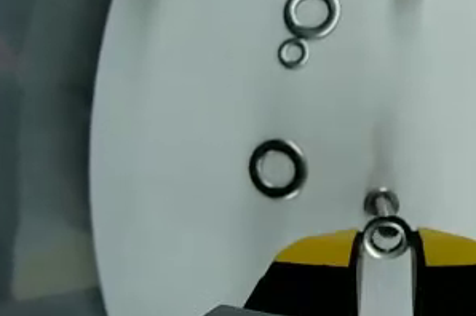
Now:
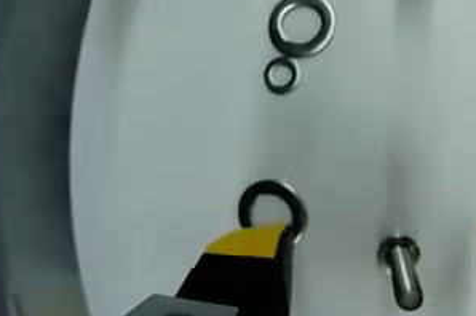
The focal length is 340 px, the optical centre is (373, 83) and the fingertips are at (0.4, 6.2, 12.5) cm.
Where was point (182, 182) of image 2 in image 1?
[200, 141]
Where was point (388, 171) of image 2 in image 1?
[377, 136]
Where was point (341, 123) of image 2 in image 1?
[340, 95]
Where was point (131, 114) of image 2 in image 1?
[155, 80]
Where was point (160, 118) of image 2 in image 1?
[182, 85]
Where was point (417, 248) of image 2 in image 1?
[398, 199]
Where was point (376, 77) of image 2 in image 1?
[371, 59]
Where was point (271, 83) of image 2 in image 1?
[283, 59]
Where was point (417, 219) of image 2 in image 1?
[399, 177]
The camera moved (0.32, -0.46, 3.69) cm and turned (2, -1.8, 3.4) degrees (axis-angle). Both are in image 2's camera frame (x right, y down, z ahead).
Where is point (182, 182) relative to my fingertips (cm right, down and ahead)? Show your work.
In image 1: (200, 141)
Lens distortion: too large to triangulate
Depth ≈ 15.8 cm
Right of the camera ≈ -10.3 cm
Down from the camera ≈ 5.4 cm
From the fingertips = (right, down, depth) − fingertips = (-10.3, 5.4, 15.8) − (0.4, 6.2, 12.5) = (-10.7, -0.8, 3.3) cm
If I closed now, would that point be between the fingertips? no
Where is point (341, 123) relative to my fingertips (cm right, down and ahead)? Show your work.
In image 1: (340, 95)
Lens distortion: small
Corrected for the turn = (340, 95) rotated by (-2, 1.8, -3.4) degrees = (352, 108)
Disparity in y = 108 − 123 = -15 px
Pixels from centre = 108 − 83 = 25 px
Depth = (focal length × move down − pixels from centre × move ahead) ÷ disparity = (340 × (-0.46) − 25 × 3.69) ÷ (-15) = (-156.4 − 92.25) ÷ (-15) = -248.65 ÷ (-15) = 16.6 cm
Right of the camera = (x − centre x) × depth ÷ focal length = (341 − 373) × 16.6 ÷ 340 = -1.6 cm
Down from the camera = (y − centre y) × depth ÷ focal length = (123 − 83) × 16.6 ÷ 340 = 2.0 cm
From the fingertips = (right, down, depth) − fingertips = (-1.6, 2.0, 16.6) − (0.4, 6.2, 12.5) = (-2.0, -4.2, 4.1) cm
If I closed now, would that point be between the fingertips? no
